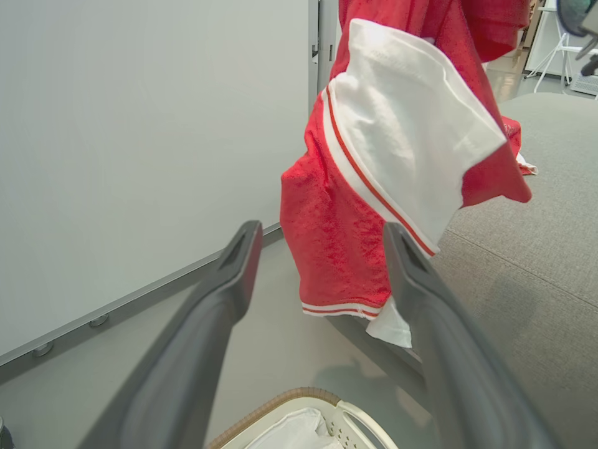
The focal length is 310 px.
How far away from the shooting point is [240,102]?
0.614 meters

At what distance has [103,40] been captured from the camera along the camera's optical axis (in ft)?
1.405

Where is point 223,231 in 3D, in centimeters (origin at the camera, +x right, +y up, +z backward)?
(-17.7, -1.5, -73.4)

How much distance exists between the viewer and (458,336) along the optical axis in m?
0.065

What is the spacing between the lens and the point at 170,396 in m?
0.058

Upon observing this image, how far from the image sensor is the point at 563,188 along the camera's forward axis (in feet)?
1.311

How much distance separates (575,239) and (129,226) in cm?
69.0

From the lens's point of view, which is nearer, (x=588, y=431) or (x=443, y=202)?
(x=443, y=202)

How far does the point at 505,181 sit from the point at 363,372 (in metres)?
0.498

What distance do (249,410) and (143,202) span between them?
41.7 centimetres

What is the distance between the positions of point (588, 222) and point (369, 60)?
14.41 inches

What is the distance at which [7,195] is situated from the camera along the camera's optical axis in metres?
0.440

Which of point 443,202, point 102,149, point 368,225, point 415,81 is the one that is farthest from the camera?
point 102,149

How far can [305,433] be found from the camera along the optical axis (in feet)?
1.343

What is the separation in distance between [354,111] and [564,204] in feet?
1.180

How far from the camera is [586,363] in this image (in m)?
0.286

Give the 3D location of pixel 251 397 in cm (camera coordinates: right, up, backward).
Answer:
(-8.2, -30.2, -53.8)

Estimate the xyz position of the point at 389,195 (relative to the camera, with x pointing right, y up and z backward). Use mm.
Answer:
(62, 20, -203)

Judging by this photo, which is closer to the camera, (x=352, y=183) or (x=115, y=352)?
(x=352, y=183)

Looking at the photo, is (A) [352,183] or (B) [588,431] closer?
(A) [352,183]

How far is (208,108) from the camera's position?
576mm

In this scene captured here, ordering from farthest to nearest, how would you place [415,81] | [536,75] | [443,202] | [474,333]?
[536,75] → [443,202] → [415,81] → [474,333]
